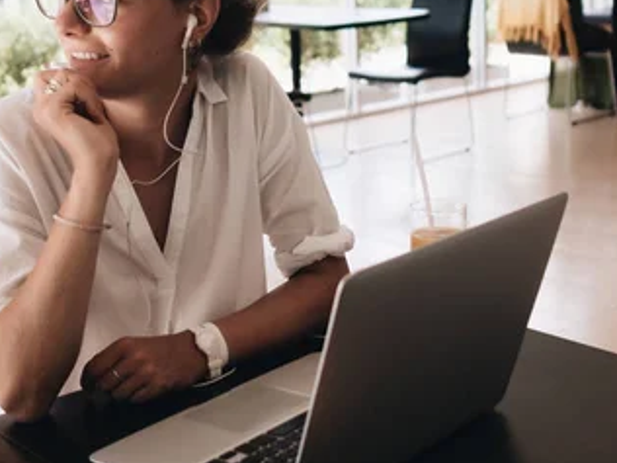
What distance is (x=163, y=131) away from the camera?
150cm

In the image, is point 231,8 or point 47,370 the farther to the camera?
point 231,8

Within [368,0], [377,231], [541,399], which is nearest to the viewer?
[541,399]

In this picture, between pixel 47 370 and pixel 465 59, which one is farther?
pixel 465 59

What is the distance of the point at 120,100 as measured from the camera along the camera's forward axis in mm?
1440

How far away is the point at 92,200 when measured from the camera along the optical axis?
4.19 feet

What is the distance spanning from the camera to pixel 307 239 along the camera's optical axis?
5.09ft

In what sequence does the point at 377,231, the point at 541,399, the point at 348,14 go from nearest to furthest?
the point at 541,399 → the point at 377,231 → the point at 348,14

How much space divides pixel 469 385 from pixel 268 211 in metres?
0.63

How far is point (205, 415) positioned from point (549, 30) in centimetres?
573

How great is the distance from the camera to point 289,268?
5.11 ft

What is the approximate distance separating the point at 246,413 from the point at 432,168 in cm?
464

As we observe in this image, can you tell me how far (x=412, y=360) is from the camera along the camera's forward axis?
35.9 inches

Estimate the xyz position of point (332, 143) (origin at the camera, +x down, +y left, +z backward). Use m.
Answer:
(-0.52, -0.14, -6.53)

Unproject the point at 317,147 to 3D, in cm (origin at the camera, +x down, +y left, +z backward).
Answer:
(-48, -5, -628)

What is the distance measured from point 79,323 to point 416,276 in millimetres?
545

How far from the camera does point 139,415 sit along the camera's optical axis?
1156 millimetres

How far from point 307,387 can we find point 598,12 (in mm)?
6977

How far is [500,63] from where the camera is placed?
8.45m

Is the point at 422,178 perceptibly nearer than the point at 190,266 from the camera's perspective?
No

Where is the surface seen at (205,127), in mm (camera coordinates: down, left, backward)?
(-143, 142, -1532)

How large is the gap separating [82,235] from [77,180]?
0.23ft

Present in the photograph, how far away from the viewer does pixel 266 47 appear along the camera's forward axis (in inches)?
272
